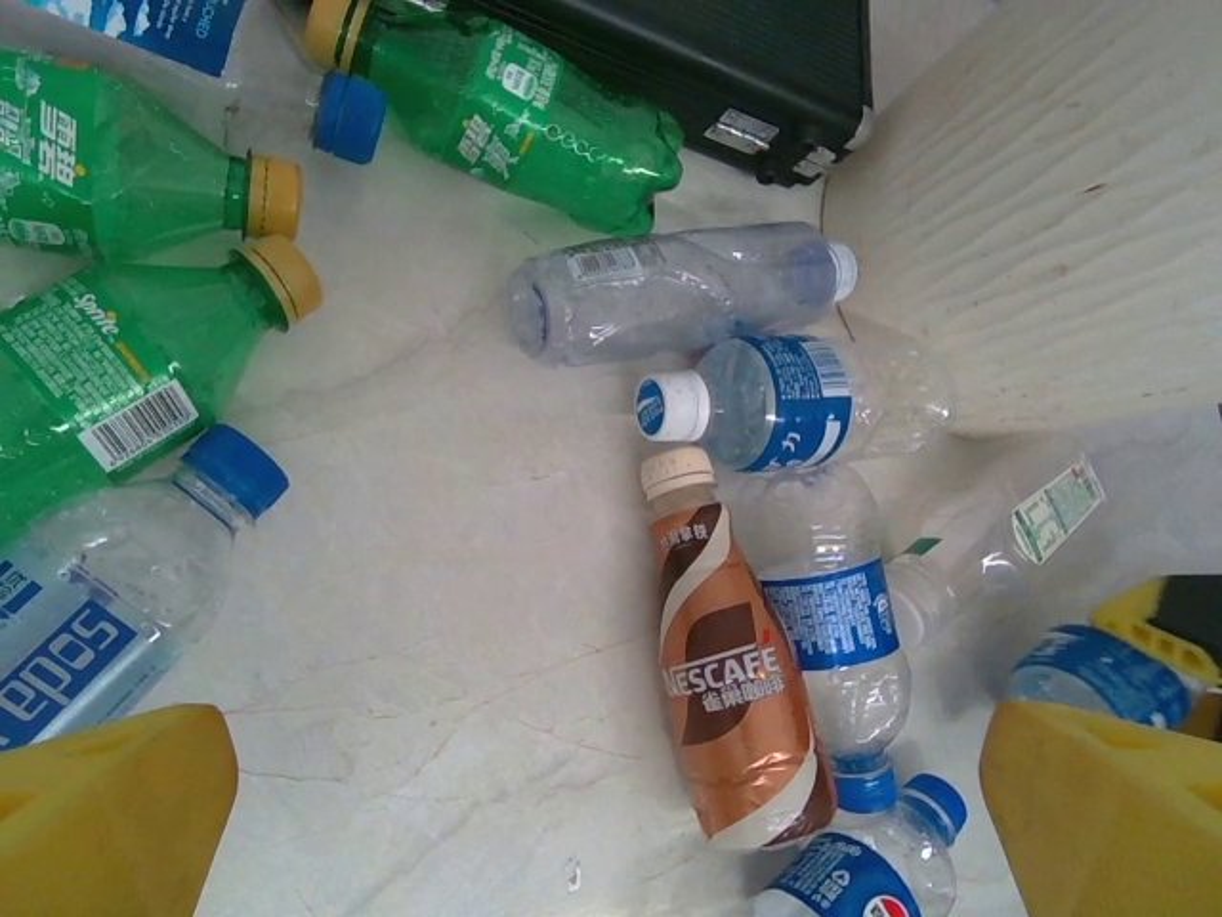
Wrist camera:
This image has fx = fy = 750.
If a vertical line is drawn on the image halfway between the blue-labelled bottle seen at (117, 577) and the green bottle seen at (485, 100), is the green bottle seen at (485, 100) to its right or left? right
Relative to the blue-labelled bottle seen at (117, 577), is steering to the left a move toward or away from it? toward
